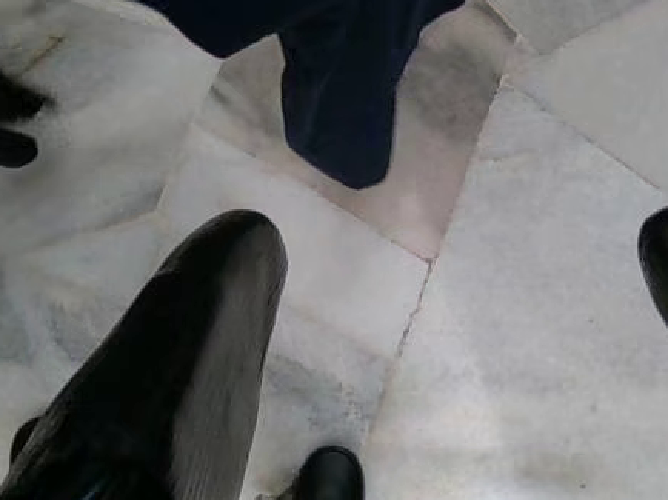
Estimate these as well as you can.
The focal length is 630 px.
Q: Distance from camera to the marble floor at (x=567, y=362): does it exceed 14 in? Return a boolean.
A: True
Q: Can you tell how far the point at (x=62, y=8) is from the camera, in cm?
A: 75.2 cm
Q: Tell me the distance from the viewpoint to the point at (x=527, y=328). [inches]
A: 25.9 in
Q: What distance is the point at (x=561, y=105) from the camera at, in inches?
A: 27.4 in
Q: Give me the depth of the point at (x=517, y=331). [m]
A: 0.659 m
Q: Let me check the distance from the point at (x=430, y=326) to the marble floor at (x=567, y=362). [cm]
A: 15.1 cm
